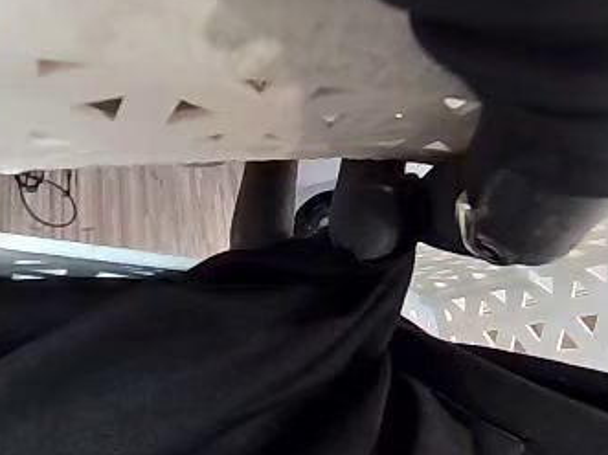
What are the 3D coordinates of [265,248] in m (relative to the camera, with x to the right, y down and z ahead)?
(-0.007, 0.004, 0.106)

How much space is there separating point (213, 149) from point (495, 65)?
0.124 feet

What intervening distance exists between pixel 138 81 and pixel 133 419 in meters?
0.047

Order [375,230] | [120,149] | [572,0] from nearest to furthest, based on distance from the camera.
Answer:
[572,0]
[120,149]
[375,230]

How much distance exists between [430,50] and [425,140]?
0.100ft

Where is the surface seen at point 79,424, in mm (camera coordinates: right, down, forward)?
(-30, 27, 75)

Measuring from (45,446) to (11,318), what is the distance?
32 millimetres

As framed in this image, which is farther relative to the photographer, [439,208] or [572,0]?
[439,208]

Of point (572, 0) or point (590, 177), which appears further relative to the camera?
point (590, 177)

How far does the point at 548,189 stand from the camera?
0.077m

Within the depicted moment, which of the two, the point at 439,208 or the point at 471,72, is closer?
the point at 471,72

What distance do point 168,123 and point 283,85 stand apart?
0.015 metres

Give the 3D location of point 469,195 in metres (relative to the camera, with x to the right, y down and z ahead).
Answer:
(0.026, -0.005, 0.094)

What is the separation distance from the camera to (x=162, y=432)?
7.8 cm

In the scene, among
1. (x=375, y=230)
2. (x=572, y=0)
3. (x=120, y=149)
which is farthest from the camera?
(x=375, y=230)

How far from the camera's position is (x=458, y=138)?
0.093 m

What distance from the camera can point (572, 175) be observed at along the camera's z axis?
72 millimetres

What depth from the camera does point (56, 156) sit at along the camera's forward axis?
70mm

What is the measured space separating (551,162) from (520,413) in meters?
0.050

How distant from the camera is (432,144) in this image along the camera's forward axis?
0.304 feet

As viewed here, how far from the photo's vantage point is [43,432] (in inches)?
2.89

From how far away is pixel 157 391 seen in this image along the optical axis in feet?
0.263

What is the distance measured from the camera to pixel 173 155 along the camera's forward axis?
0.075 metres
